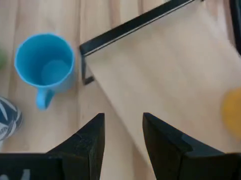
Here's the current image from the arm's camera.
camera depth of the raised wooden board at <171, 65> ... 22.0 cm
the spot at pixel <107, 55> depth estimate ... 20.5 cm
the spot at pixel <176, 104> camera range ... 21.4 cm
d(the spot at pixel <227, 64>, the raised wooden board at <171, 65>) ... 8.3 cm
